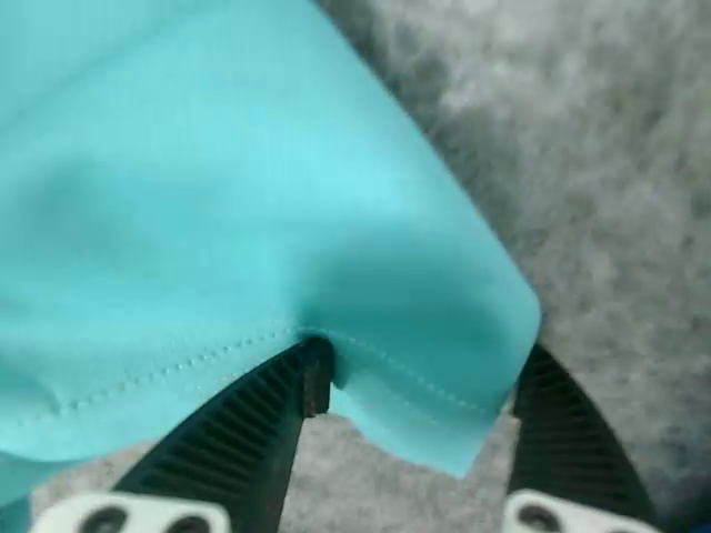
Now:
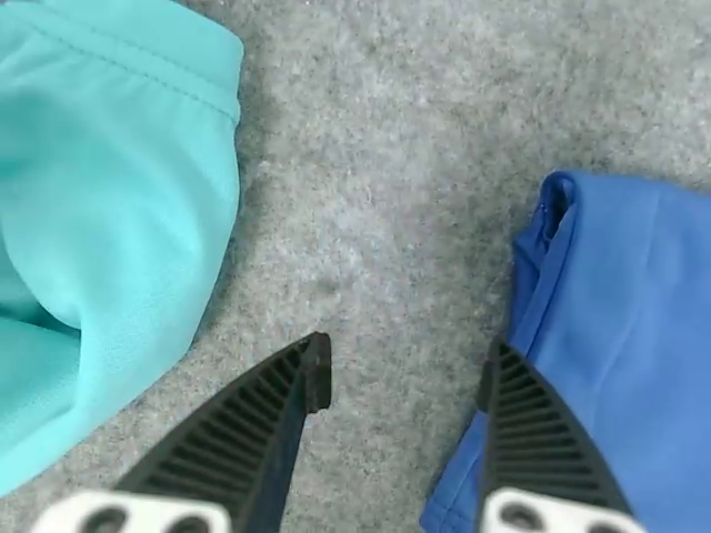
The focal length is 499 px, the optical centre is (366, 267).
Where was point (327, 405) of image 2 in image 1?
moved
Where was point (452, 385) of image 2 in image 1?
[679, 469]
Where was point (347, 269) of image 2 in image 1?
[577, 288]
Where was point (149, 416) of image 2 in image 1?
hidden
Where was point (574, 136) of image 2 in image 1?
out of view
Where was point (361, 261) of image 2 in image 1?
[610, 279]
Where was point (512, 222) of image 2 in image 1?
out of view
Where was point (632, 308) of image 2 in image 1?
out of view
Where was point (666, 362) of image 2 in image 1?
out of view
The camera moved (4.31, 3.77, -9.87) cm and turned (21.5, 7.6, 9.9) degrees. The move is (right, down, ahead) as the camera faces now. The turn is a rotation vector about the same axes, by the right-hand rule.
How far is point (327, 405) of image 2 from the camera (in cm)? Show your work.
Same point in image 1: it moved, so can't triangulate
Depth ≈ 12.5 cm
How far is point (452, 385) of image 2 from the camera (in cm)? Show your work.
Same point in image 1: (679, 469)
Lens distortion: small
Corrected for the turn = (679, 469) rotated by (-21.5, -7.6, -9.9) degrees = (703, 639)
Shift in y = 639 − 385 = 254 px
Pixels from centre = 639 − 267 = 372 px
Depth = (focal length × move down − pixels from centre × move ahead) ÷ shift = (499 × 3.77 − 372 × (-9.87)) ÷ 254 = (1881.23 − (-3671.64)) ÷ 254 = 5552.87 ÷ 254 = 21.9 cm
